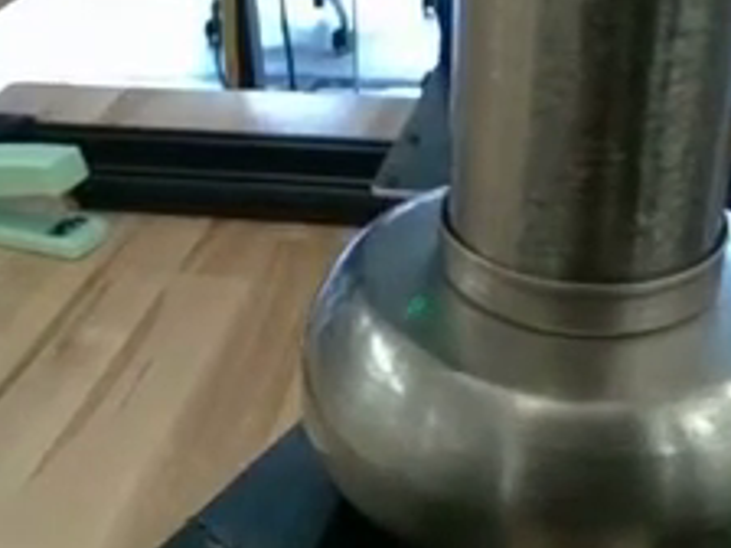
- For point (44,455) and the green stapler near (17,200), whose distance to the camera is larger?
- The green stapler near (17,200).
- Work out how far the rounded bulge near (572,373) is from the camera's viewpoint. Use cm. A rough figure will do.
- 7 cm.
- How much distance lies between the rounded bulge near (572,373) and the green stapler near (17,200), point to point? Use cm. A rough figure will do.
- 58 cm.
- Which has the larger distance to the camera, point (363,57) or point (148,239)?
- Point (363,57).
